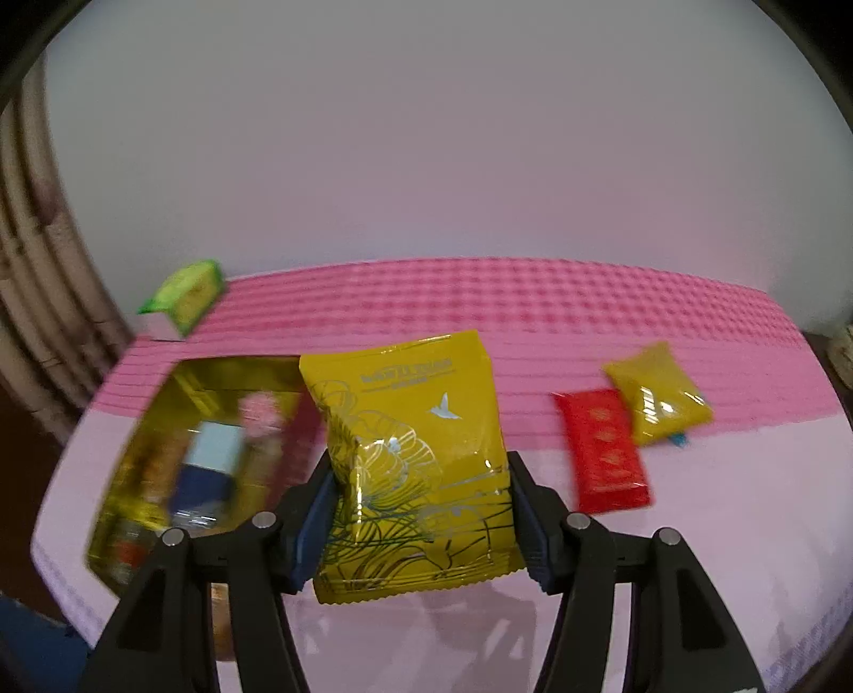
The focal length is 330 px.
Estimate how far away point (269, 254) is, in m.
0.468
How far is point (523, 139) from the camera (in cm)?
32.5
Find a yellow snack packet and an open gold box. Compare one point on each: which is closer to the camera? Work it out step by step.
Yellow snack packet: at (421, 452), depth ≈ 9.6 cm
Open gold box: at (176, 464), depth ≈ 22.0 cm
Comparison: 9.6 < 22.0
Closer: yellow snack packet
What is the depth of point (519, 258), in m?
0.419
